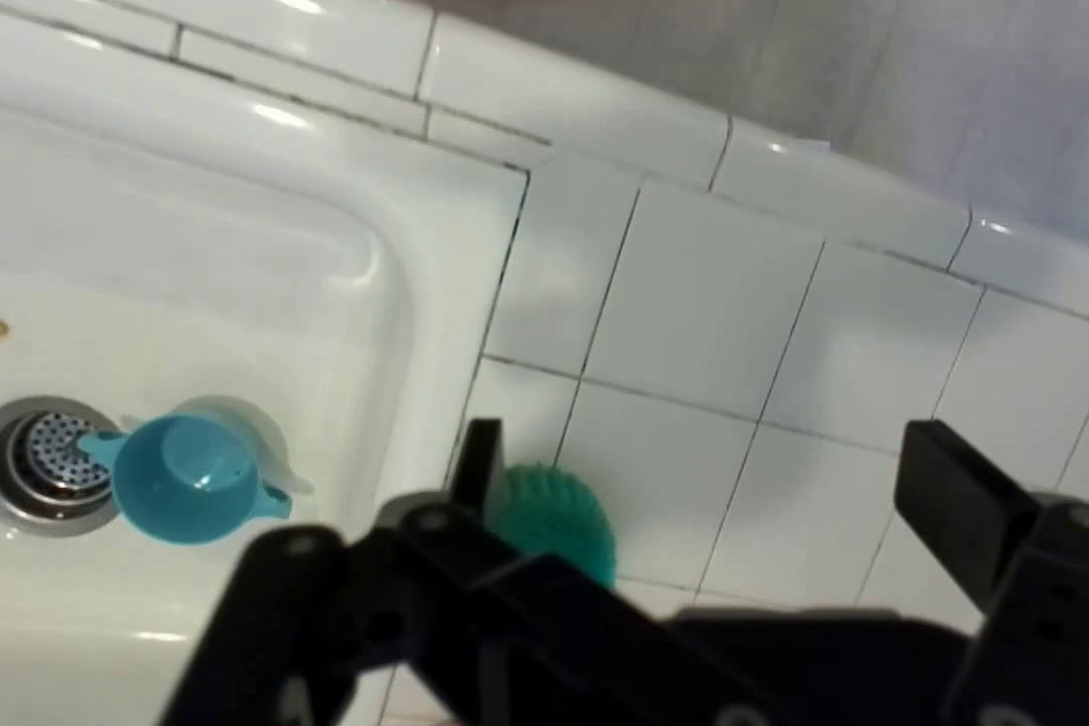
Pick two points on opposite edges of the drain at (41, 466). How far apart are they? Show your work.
Actual size ≈ 10.9 cm
Edge pixels: (41, 396), (42, 534)
Apparent size = √((42 - 41)² + (534 - 396)²) = 138 px
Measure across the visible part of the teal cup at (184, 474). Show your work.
Actual size ≈ 9.5 cm
Edge pixels: (170, 415), (201, 542)
Apparent size = √((201 - 170)² + (542 - 415)²) = 131 px
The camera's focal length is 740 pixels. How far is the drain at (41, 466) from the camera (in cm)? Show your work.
Depth = focal length · actual size / apparent size = 740 · 10.9 / 138 = 58.4 cm
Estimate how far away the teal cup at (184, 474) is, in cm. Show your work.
Depth = focal length · actual size / apparent size = 740 · 9.5 / 131 = 53.7 cm
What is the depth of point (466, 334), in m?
0.381
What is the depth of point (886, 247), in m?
0.413
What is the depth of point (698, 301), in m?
0.400
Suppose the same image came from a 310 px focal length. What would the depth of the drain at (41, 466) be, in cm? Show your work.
Depth = focal length · actual size / apparent size = 310 · 10.9 / 138 = 24.5 cm
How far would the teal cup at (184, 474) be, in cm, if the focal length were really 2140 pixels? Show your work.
Depth = focal length · actual size / apparent size = 2140 · 9.5 / 131 = 155.2 cm
